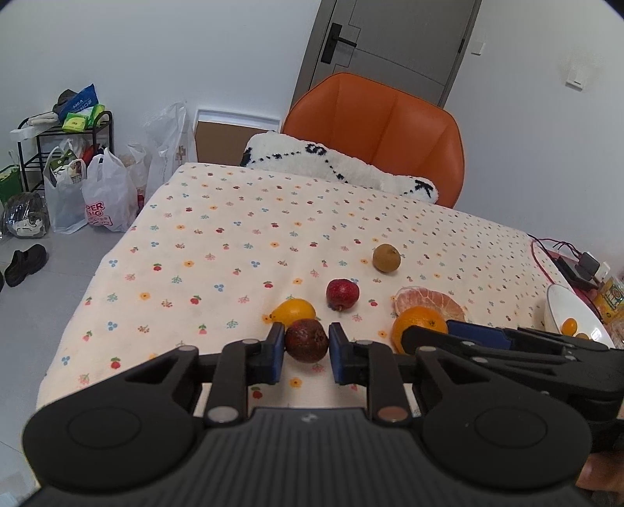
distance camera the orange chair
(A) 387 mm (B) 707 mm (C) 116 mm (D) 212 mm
B
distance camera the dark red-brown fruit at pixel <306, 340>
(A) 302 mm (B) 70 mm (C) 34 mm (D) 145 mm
D
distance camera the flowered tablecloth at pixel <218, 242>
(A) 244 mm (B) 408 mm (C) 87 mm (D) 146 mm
A
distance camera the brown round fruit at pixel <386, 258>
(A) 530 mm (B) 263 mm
B
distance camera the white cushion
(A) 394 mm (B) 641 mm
B
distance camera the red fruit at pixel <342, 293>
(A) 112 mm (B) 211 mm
B
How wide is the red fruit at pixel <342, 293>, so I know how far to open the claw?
25 mm.
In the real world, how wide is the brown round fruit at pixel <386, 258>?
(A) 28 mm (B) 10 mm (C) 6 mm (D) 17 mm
A
